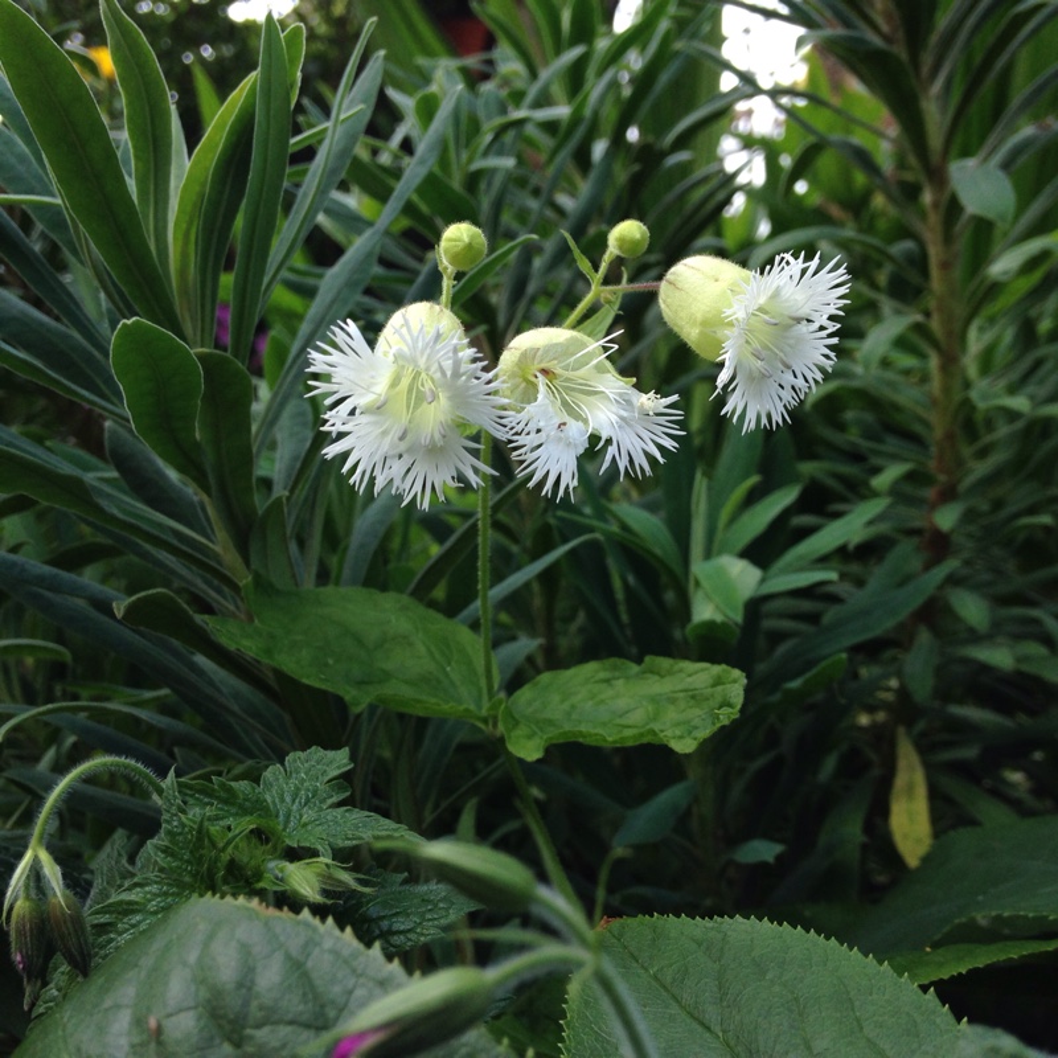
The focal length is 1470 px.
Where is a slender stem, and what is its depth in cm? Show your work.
Pixel: (486, 568)
Endpoints: (486, 430), (486, 705)
Size in the image = 705 - 430 = 275 px
Physical size: about 4.8 cm
Distance from the camera = focal length * physical size / size in the image = 1470 * 4.8 / 275 = 25.7 cm
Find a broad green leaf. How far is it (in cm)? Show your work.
Pixel: (262, 189)
Endpoints: (241, 361), (270, 15)
Size in the image = sqrt((270 - 241)^2 + (361 - 15)^2) = 347 px
Physical size: about 6.5 cm
Distance from the camera = focal length * physical size / size in the image = 1470 * 6.5 / 347 = 27.5 cm
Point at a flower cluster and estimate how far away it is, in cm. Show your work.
Pixel: (566, 376)
Endpoints: (324, 423), (840, 312)
Size in the image = sqrt((840 - 324)^2 + (423 - 312)^2) = 528 px
Physical size: about 9.1 cm
Distance from the camera = focal length * physical size / size in the image = 1470 * 9.1 / 528 = 25.3 cm
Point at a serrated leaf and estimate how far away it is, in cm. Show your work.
Pixel: (365, 647)
Endpoints: (212, 618), (482, 681)
Size in the image = sqrt((482 - 212)^2 + (681 - 618)^2) = 277 px
Physical size: about 5.0 cm
Distance from the camera = focal length * physical size / size in the image = 1470 * 5.0 / 277 = 26.5 cm
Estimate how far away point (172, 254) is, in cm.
28.3
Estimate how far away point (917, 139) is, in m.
0.380
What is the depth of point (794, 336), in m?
0.260
